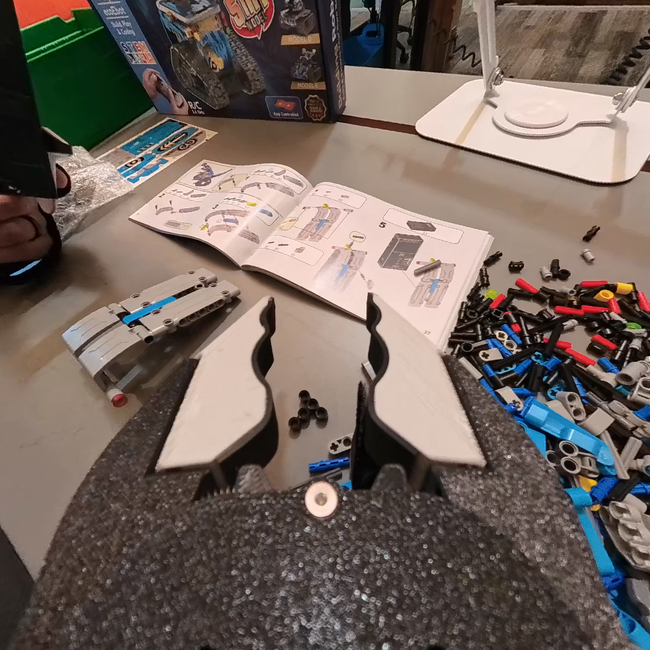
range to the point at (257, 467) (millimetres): 60
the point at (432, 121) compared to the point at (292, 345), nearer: point at (292, 345)
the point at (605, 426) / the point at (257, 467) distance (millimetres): 185
